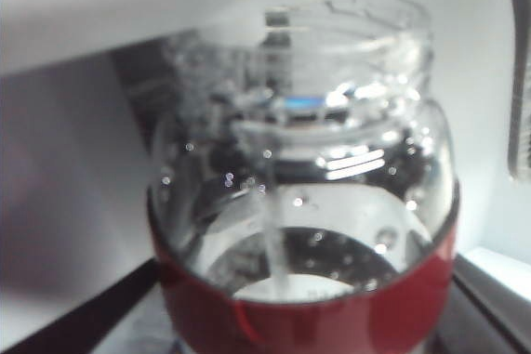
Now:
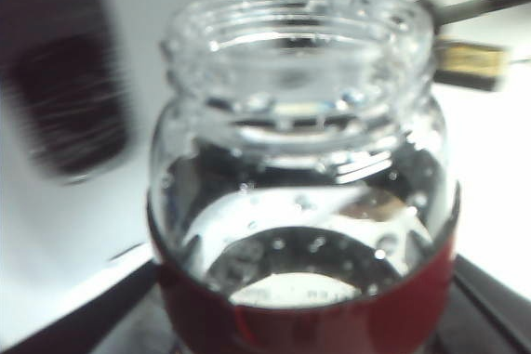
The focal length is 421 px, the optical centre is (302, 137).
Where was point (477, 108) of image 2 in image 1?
out of view
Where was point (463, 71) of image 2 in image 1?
out of view
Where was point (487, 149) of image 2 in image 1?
out of view
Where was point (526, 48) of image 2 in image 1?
out of view
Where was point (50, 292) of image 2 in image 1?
out of view
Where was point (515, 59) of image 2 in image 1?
out of view
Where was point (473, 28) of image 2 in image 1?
out of view
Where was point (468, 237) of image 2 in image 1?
out of view
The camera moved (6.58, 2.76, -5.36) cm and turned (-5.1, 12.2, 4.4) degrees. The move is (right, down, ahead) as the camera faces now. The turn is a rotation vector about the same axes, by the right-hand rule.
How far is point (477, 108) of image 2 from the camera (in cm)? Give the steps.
In image 1: out of view, so can't triangulate
Depth ≈ 40.4 cm
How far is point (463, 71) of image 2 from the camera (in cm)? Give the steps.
In image 1: out of view, so can't triangulate
Depth ≈ 43.3 cm
